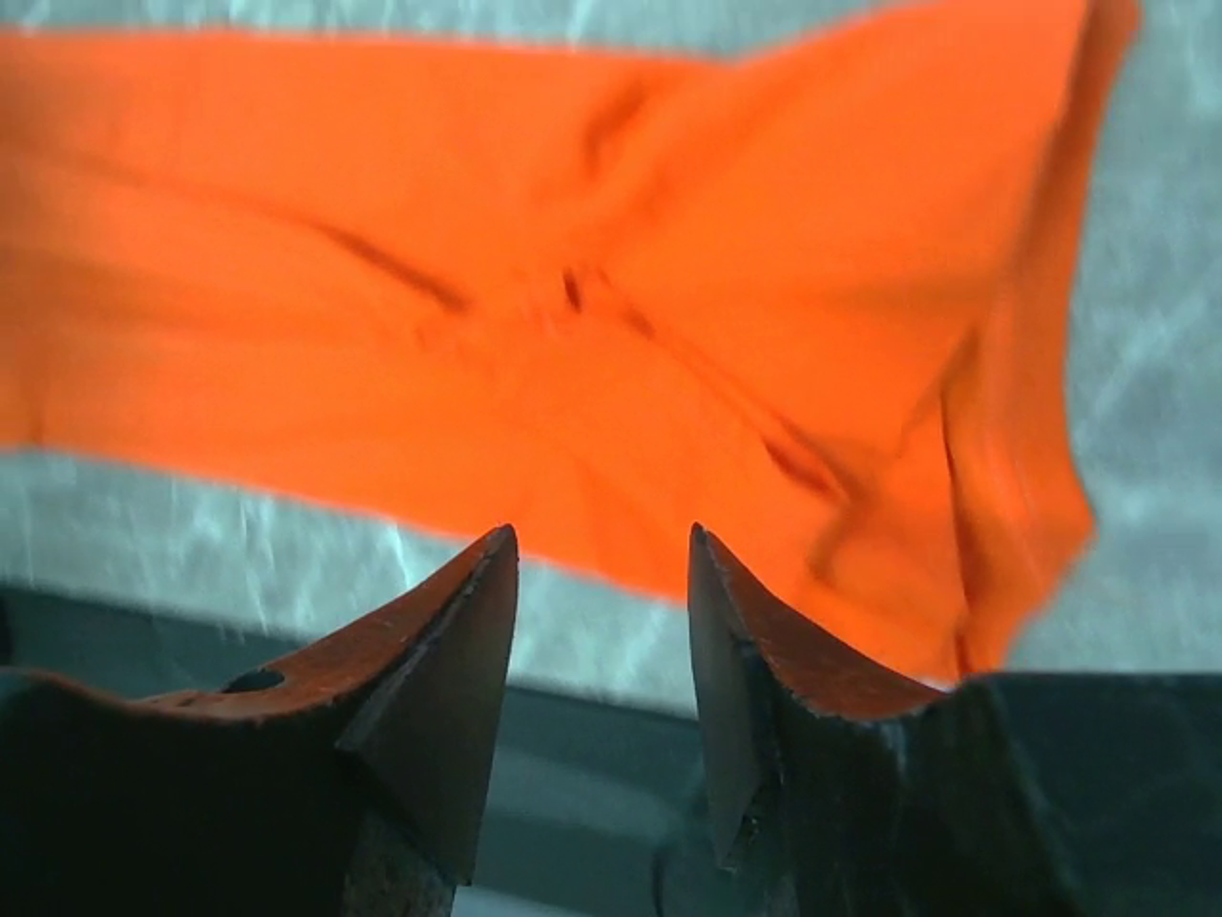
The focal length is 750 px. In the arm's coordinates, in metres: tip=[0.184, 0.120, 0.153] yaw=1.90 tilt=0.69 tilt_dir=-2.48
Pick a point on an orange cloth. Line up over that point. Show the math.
Orange cloth: at (596, 300)
Where the gripper would land: (718, 419)
Error right in the image ≈ -0.047 m
Error up in the image ≈ 0.044 m
Image right, in the arm's axes = (cos(yaw), sin(yaw)) = (cos(1.90), sin(1.90)) = (-0.323, 0.946)
Image up, in the arm's axes = (-sin(yaw), cos(yaw)) = (-0.946, -0.323)
Move = error right × image right + error up × image up = -0.047 × (-0.323, 0.946) + 0.044 × (-0.946, -0.323) = (-0.026, -0.059) m
New position = tip + move = (0.184, 0.120) + (-0.026, -0.059) = (0.158, 0.061) m
Length of the move = √((-0.026)² + (-0.059)²) = 0.064 m
Already lined up (within 0.02 m)? 0.064 ≥ 0.02, so no
